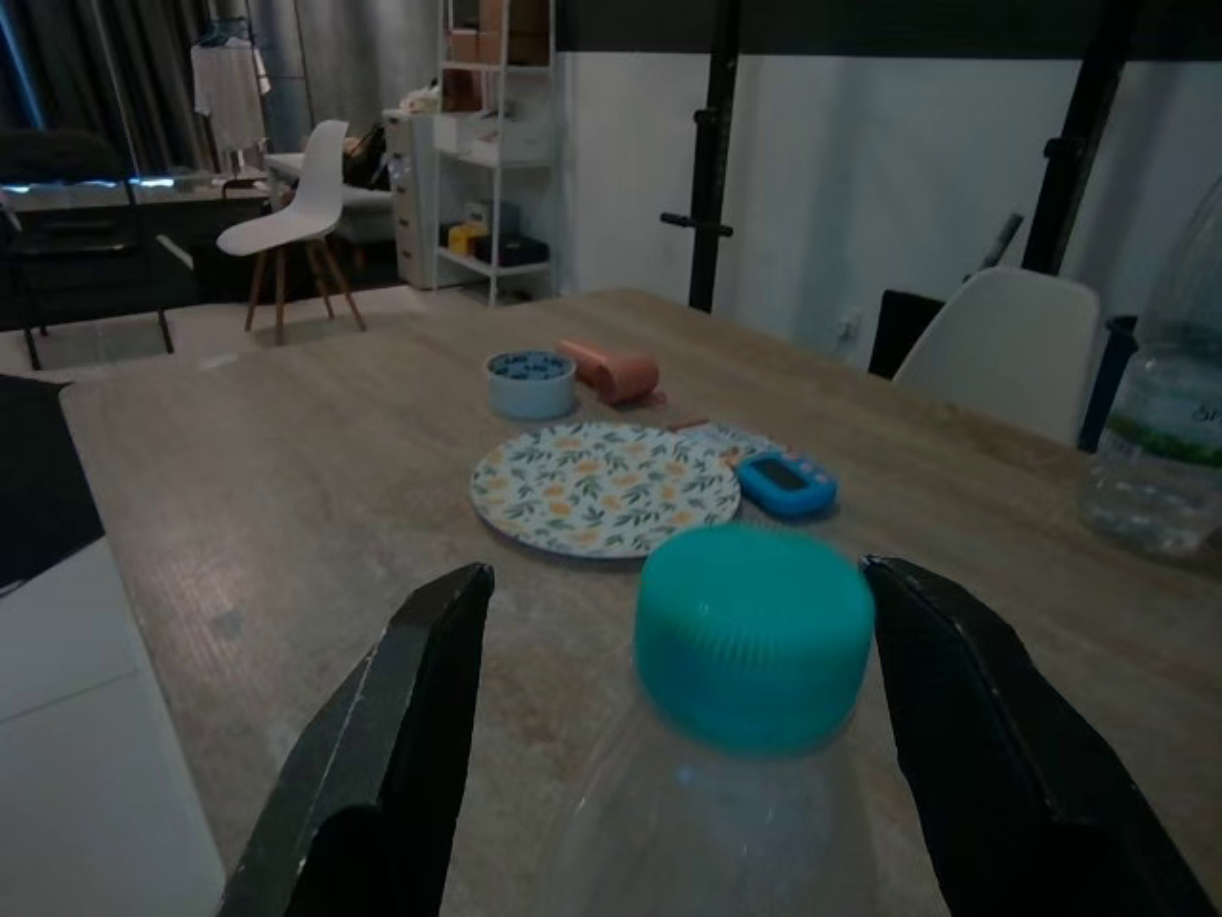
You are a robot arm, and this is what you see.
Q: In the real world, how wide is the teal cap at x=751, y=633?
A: 0.029 m
